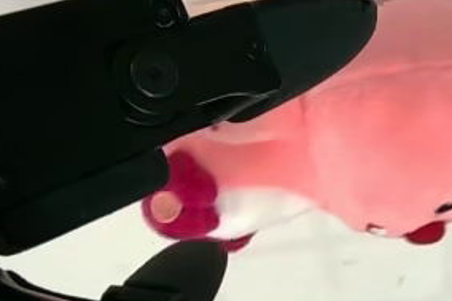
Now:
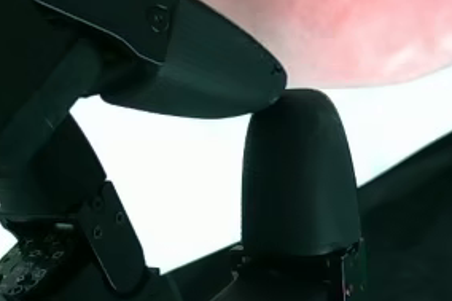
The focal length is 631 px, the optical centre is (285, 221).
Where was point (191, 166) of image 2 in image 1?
out of view
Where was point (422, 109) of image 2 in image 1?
out of view
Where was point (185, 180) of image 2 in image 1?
out of view
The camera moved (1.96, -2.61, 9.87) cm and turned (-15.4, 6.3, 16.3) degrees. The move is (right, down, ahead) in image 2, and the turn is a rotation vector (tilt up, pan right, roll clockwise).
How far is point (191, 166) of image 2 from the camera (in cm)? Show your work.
Same point in image 1: out of view, so can't triangulate
Depth by eye ≈ 38.2 cm
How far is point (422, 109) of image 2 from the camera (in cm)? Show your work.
Same point in image 1: out of view, so can't triangulate
Depth by eye ≈ 41.2 cm
